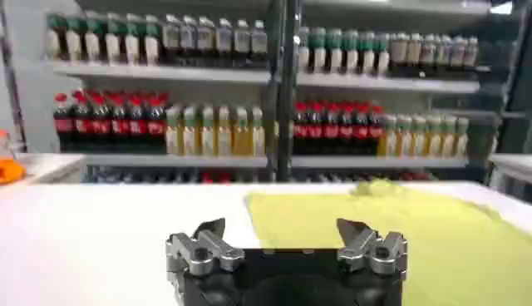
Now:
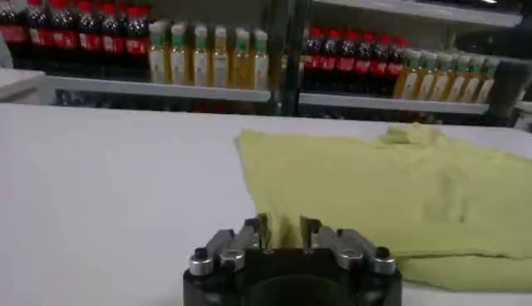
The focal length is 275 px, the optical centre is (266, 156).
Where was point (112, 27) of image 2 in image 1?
[138, 114]
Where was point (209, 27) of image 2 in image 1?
[214, 108]
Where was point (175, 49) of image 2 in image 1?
[187, 128]
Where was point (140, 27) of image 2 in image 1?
[159, 112]
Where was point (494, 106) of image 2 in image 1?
[473, 160]
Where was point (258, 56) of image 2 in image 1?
[255, 130]
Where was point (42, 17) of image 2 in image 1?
[86, 110]
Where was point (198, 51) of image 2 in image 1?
[205, 128]
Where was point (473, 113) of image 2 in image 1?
[455, 167]
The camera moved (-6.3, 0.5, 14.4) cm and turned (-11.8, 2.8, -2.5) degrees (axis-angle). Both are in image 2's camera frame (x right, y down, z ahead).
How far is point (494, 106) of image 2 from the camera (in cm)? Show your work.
In image 1: (473, 160)
Lens distortion: small
With the camera's turn undone = (473, 160) rotated by (11.8, -2.8, 2.5) degrees = (456, 112)
Parallax in x = 456 - 494 = -38 px
Pixels from centre = 456 - 266 = 190 px
Depth = (focal length × move right - pixels from centre × move ahead) / parallax = (275 × (-6.3) - 190 × 14.4) / (-38) = (-1732.5 - 2736) / (-38) = -4468.5 / (-38) = 117.6 cm
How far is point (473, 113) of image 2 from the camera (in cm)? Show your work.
In image 1: (455, 167)
Lens distortion: small
With the camera's turn undone = (455, 167) rotated by (11.8, -2.8, 2.5) degrees = (438, 118)
Parallax in x = 438 - 473 = -35 px
Pixels from centre = 438 - 266 = 172 px
Depth = (focal length × move right - pixels from centre × move ahead) / parallax = (275 × (-6.3) - 172 × 14.4) / (-35) = (-1732.5 - 2476.8) / (-35) = -4209.3 / (-35) = 120.3 cm
